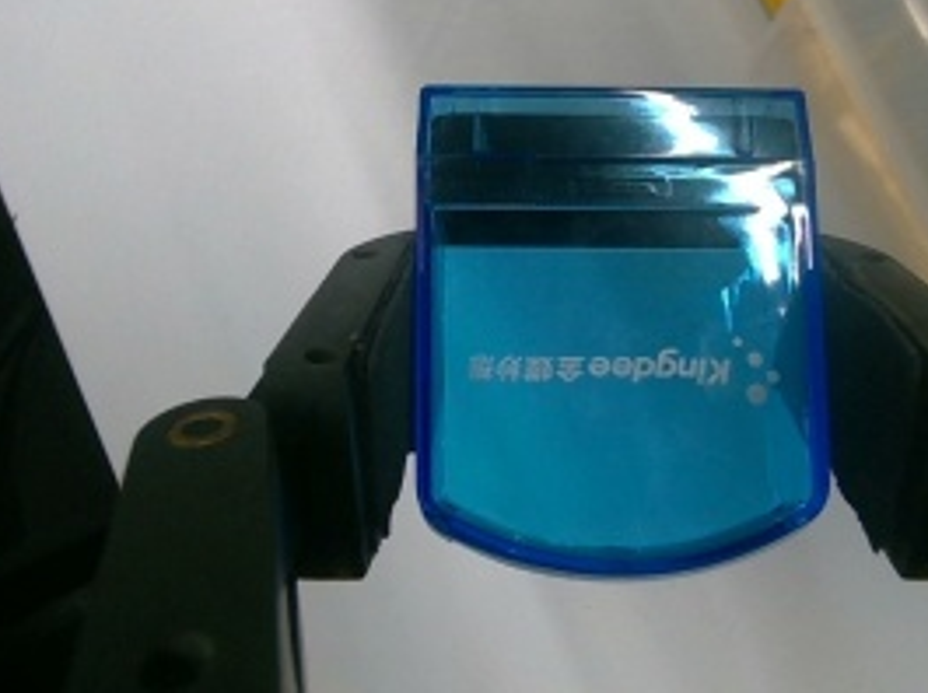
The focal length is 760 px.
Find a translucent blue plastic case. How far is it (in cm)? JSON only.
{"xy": [625, 418], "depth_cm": 7.9}
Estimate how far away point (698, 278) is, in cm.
8.2
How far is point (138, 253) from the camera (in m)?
0.296
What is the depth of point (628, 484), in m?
0.079
